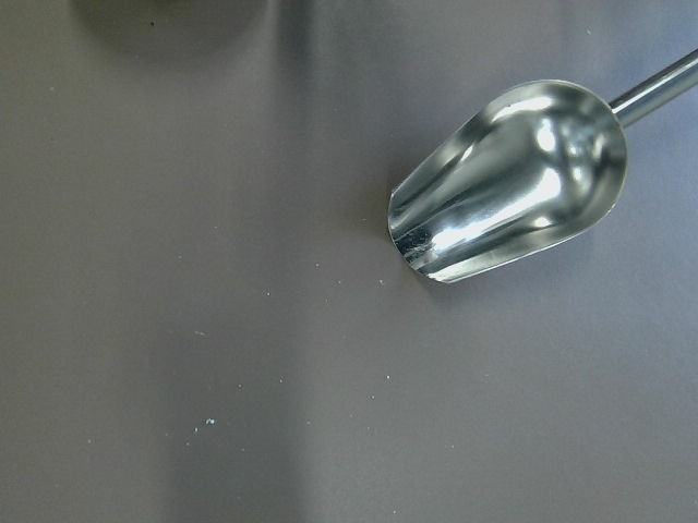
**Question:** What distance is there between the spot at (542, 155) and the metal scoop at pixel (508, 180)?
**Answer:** 1.0 inches or so.

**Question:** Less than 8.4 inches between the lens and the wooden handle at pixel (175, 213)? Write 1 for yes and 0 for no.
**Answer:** There isn't a wooden handle in this view.

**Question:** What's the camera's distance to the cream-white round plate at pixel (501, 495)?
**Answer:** No cream-white round plate in view, so I can't say.

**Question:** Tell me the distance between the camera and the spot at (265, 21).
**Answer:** The spot at (265, 21) sits about 13.6 inches away.

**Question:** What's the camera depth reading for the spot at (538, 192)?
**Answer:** I'd say 12.3 inches.

